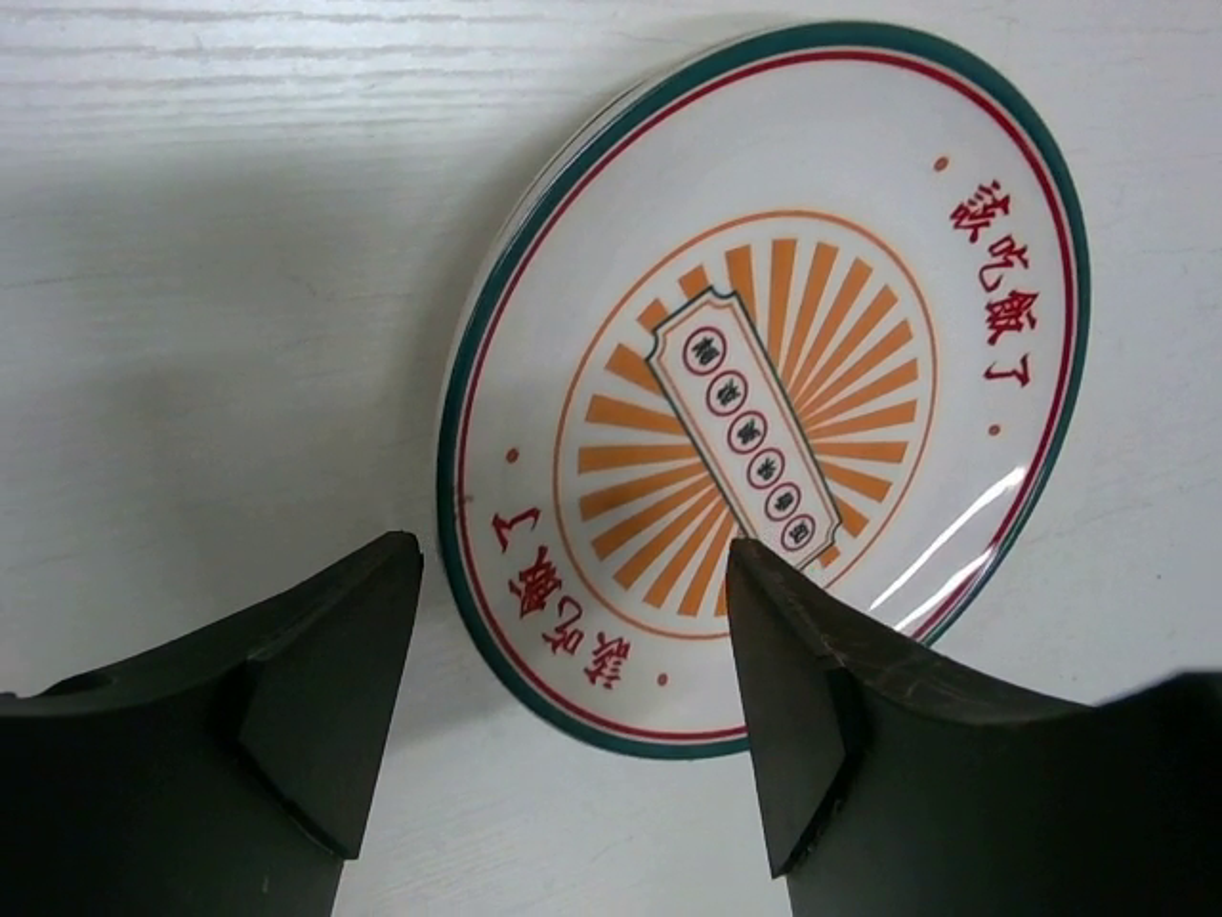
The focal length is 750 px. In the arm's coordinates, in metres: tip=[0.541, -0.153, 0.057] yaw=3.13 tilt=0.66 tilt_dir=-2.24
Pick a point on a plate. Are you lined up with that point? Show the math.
Plate: pixel (778, 314)
Going straight down, the gripper lands at: (536, 513)
Gap right in the picture ≈ 0.062 m
Gap up in the picture ≈ 0.039 m
Picture right, in the arm's axes = (cos(yaw), sin(yaw)) = (cos(3.13), sin(3.13)) = (-1.000, 0.012)
Picture up, in the arm's axes = (-sin(yaw), cos(yaw)) = (-0.012, -1.000)
Move = gap right * picture right + gap up * picture up = 0.062 * (-1.000, 0.012) + 0.039 * (-0.012, -1.000) = (-0.062, -0.038) m
Target = tip + move = (0.541, -0.153) + (-0.062, -0.038) = (0.479, -0.191) m
Distance to move = sqrt((-0.062)^2 + (-0.038)^2) = 0.073 m
Lined up (within 0.02 m)? 0.073 >= 0.02, so no
